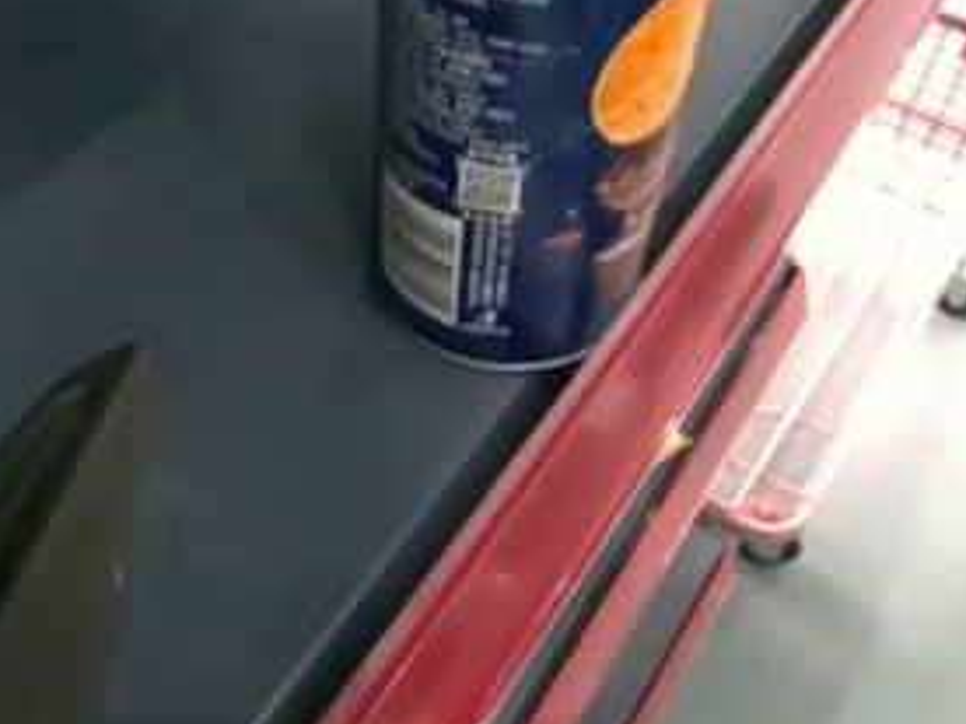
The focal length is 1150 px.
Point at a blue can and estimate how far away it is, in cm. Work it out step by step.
Location: (544, 75)
Edges: (379, 80), (687, 80)
Span in the image = 687 − 379 = 308 px
True span ≈ 6.1 cm
Depth = focal length × true span ÷ span in the image = 1150 × 6.1 ÷ 308 = 22.8 cm
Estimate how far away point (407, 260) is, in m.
0.257
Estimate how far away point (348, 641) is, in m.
0.226
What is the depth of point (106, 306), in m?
0.271
